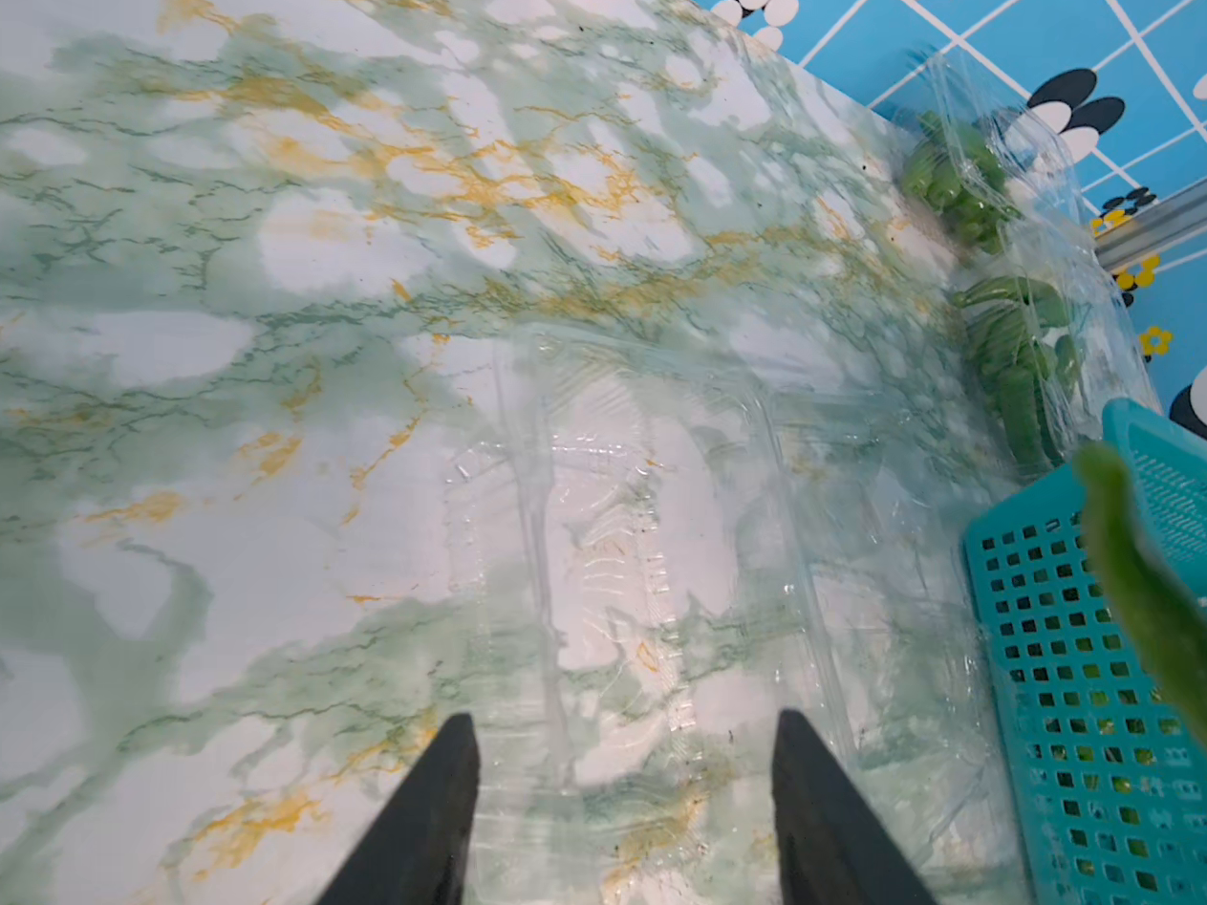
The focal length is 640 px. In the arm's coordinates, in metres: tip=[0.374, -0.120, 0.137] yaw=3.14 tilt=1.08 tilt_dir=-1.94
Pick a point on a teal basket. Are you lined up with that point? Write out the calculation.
Teal basket: at (1191, 889)
Where the gripper would land if lowered vertically: (374, 752)
Gap right in the image ≈ 0.308 m
Gap up in the image ≈ -0.047 m
Image right, in the arm's axes = (cos(yaw), sin(yaw)) = (cos(3.14), sin(3.14)) = (-1.000, 0.002)
Image up, in the arm's axes = (-sin(yaw), cos(yaw)) = (-0.002, -1.000)
Move = gap right * image right + gap up * image up = 0.308 * (-1.000, 0.002) + (-0.047) * (-0.002, -1.000) = (-0.308, 0.048) m
Target = tip + move = (0.374, -0.120) + (-0.308, 0.048) = (0.066, -0.072) m
Distance to move = sqrt((-0.308)^2 + 0.048^2) = 0.312 m
Lined up (within 0.02 m)? 0.312 >= 0.02, so no
